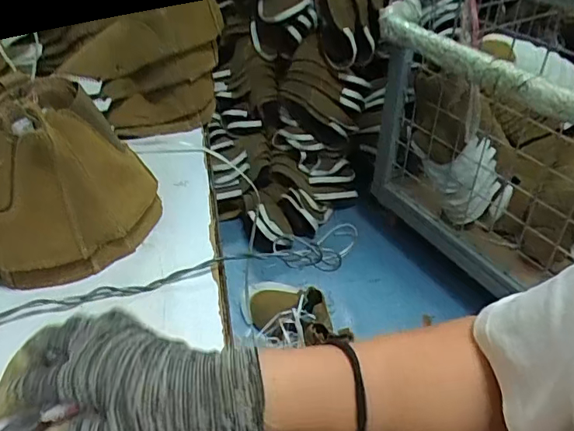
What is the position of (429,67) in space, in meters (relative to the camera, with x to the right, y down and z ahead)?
(0.342, -0.358, 1.279)

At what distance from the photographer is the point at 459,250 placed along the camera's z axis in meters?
1.462

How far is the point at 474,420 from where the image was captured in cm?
34.8

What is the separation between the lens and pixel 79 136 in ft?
1.430

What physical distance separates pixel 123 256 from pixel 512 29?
1.539 m

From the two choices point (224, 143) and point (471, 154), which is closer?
point (471, 154)

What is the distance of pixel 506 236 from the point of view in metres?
1.412

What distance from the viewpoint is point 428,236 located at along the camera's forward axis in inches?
60.48

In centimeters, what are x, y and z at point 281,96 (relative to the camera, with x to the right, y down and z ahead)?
(-2.1, -42.4, 183.9)

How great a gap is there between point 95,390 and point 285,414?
0.113 meters

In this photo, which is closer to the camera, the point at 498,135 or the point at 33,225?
the point at 33,225

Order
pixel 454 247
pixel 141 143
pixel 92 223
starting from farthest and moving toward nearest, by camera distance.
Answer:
pixel 454 247 > pixel 141 143 > pixel 92 223

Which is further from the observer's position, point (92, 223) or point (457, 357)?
point (92, 223)

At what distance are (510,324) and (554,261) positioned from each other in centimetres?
107.3

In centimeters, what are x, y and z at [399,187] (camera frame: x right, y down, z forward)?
(34.4, -8.7, 161.8)

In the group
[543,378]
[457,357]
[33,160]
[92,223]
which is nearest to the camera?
[543,378]

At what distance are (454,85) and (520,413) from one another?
3.538ft

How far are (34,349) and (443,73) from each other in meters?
1.212

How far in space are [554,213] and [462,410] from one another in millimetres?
1072

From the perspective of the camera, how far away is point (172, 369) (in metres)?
0.306

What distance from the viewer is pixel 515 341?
314mm

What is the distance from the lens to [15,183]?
1.330 ft

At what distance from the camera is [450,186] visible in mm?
1425
